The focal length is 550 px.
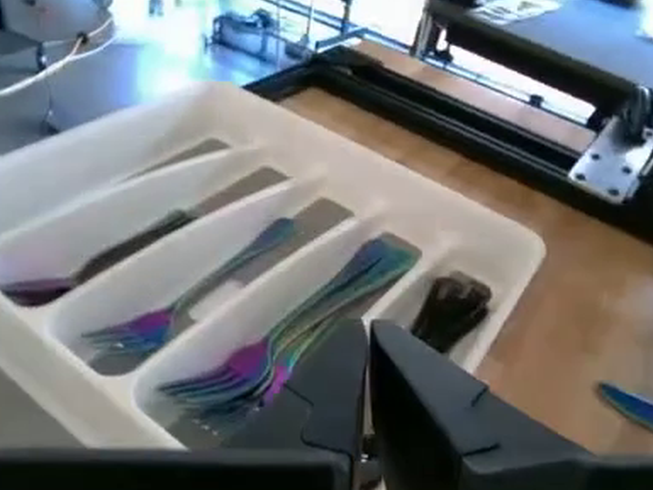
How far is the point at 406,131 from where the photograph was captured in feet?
1.863

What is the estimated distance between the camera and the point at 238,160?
0.438 meters

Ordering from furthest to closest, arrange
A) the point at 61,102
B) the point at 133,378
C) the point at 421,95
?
the point at 61,102
the point at 421,95
the point at 133,378

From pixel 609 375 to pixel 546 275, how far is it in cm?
9.3

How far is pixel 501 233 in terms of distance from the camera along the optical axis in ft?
1.261

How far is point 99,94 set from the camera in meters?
2.512

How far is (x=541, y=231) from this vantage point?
47.2 cm

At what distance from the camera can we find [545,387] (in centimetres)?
34.2

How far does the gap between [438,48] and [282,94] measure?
0.587 meters

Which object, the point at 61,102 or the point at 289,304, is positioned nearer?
the point at 289,304

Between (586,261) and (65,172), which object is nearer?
(65,172)

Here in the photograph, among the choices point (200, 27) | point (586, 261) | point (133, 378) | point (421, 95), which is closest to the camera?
point (133, 378)

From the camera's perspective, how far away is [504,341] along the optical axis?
36.5 centimetres

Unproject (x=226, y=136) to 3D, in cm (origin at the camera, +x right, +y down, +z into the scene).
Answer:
(-8.7, -9.4, 47.3)

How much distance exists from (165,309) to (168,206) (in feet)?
0.312

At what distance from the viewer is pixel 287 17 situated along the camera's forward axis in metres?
3.393

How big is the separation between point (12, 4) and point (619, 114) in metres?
3.073

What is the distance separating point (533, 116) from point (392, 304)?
39.4 centimetres

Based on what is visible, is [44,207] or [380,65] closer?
[44,207]

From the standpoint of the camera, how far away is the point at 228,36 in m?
3.274

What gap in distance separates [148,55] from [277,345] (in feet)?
9.779

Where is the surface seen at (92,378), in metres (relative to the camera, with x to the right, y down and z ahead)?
(-0.104, 0.060, 0.239)

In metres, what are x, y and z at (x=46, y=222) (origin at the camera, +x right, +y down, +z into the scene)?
(-0.163, -0.013, 0.313)
